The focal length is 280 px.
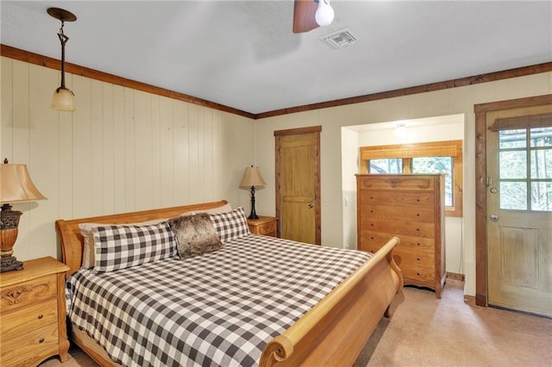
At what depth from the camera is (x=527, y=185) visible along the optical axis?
2750 mm

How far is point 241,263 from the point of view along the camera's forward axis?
246 centimetres

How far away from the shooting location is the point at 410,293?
3.25 meters

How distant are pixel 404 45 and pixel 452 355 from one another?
247cm

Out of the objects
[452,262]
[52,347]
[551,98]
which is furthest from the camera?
[452,262]

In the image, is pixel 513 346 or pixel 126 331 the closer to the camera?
pixel 126 331

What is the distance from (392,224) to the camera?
3443mm

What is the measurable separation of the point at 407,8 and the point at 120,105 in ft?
9.01

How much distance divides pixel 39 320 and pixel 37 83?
1.93 metres

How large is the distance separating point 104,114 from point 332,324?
9.28ft

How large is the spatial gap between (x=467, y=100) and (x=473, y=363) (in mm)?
2509

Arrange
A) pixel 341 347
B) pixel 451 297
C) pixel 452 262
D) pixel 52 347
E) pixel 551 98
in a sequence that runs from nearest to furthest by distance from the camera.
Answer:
1. pixel 341 347
2. pixel 52 347
3. pixel 551 98
4. pixel 451 297
5. pixel 452 262

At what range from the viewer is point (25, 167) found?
209cm

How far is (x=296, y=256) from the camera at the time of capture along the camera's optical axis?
2641mm

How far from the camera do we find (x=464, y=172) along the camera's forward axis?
309 centimetres

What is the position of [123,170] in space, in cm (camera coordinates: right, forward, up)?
(-163, 296, 14)

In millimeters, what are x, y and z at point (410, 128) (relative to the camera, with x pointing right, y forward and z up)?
(1930, 3977, 788)

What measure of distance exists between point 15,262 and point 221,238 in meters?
1.71

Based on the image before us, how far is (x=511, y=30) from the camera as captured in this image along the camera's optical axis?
2.03 metres

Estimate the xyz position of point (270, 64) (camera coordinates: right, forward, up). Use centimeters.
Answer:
(-5, 258, 111)

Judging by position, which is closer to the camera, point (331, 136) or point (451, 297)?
point (451, 297)

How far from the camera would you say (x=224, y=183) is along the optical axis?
4129 mm

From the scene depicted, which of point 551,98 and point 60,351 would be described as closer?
point 60,351
